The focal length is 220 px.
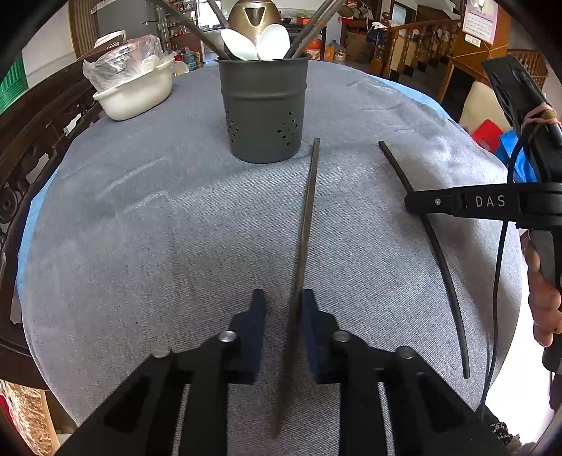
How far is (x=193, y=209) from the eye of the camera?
0.165 meters

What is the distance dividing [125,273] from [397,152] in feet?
1.003

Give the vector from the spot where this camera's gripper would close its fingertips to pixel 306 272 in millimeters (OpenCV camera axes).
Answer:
(17, -14, 9)

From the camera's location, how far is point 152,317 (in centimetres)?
11.8

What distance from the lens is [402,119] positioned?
0.918 ft

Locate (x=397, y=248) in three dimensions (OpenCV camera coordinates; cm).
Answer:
(9.0, 0.6, 15.0)

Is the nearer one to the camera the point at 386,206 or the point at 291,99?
the point at 291,99

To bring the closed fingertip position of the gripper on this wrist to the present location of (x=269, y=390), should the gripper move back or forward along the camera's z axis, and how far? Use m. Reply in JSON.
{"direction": "back", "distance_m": 0.030}

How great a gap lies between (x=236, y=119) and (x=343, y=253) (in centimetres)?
14.0

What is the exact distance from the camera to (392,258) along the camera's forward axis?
0.145 metres

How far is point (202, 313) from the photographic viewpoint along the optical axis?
12.3 cm

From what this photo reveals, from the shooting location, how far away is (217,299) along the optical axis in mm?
128

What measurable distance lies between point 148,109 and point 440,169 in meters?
0.497

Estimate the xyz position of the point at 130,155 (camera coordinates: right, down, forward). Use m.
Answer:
(-0.197, -0.112, 0.215)

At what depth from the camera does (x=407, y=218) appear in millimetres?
166

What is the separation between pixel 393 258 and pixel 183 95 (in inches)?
17.56

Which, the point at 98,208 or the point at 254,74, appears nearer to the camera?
the point at 254,74

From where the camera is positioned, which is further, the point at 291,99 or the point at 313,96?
the point at 313,96

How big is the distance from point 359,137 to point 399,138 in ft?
0.221

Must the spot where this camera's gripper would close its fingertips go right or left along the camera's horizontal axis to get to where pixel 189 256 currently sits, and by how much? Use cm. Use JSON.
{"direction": "left", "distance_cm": 6.4}

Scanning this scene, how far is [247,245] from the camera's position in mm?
149

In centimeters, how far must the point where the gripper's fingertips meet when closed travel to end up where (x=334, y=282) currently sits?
3.6

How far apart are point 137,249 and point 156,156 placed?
128 millimetres

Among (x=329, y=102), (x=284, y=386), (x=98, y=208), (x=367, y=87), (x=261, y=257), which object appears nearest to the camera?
(x=284, y=386)

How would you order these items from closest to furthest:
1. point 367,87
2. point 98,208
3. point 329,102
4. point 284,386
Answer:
point 284,386, point 98,208, point 329,102, point 367,87

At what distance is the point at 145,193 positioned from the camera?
0.577 feet

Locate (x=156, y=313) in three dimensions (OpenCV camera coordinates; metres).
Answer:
(-0.082, 0.048, 0.120)
